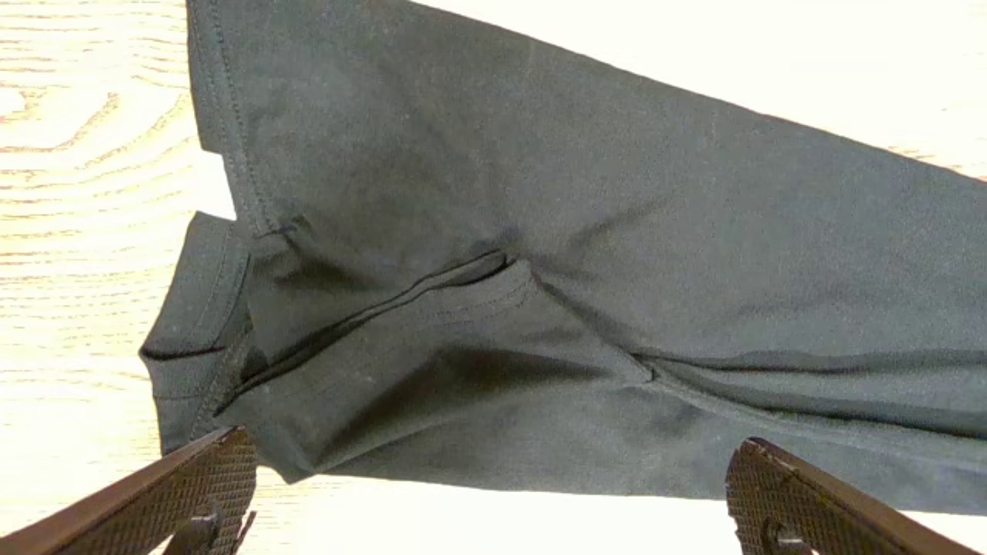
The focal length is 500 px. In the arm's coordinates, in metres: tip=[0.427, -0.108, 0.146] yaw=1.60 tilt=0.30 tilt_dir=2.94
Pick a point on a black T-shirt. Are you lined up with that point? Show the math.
Black T-shirt: pixel (563, 275)
Spot straight below the gripper: (471, 295)
Offset right in the picture ~ 0.044 m
Offset up in the picture ~ 0.011 m
Picture right, in the arm's axes = (cos(yaw), sin(yaw)) = (cos(1.60), sin(1.60)) = (-0.029, 1.000)
Picture up, in the arm's axes = (-sin(yaw), cos(yaw)) = (-1.000, -0.029)
Move = offset right * picture right + offset up * picture up = 0.044 * (-0.029, 1.000) + 0.011 * (-1.000, -0.029) = (-0.012, 0.044) m
Target = tip + move = (0.427, -0.108) + (-0.012, 0.044) = (0.415, -0.064) m
Length of the move = sqrt((-0.012)**2 + 0.044**2) = 0.046 m
Lined up (within 0.02 m)? 0.046 >= 0.02, so no
